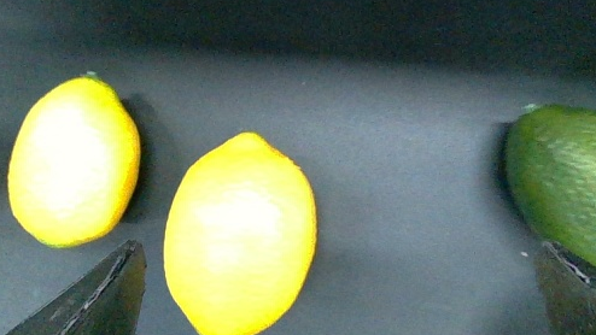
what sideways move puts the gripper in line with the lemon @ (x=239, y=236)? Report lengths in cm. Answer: That's 3.1 cm left.
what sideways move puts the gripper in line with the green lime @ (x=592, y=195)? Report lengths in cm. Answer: That's 10.7 cm right.
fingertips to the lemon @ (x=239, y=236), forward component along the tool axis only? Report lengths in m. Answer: Roughly 0.075 m ahead of the tips.
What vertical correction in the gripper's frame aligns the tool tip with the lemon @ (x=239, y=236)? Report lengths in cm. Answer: Go 5.7 cm down.
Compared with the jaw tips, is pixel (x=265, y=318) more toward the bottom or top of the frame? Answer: Pixel (x=265, y=318) is nearer the bottom of the frame than the jaw tips.
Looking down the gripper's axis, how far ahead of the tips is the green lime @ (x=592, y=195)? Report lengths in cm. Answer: About 7.7 cm.
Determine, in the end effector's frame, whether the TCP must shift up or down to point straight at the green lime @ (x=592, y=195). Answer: It's down in the gripper's frame.
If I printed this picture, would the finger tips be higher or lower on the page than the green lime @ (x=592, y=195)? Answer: In the picture, the finger tips appear lower than the green lime @ (x=592, y=195).
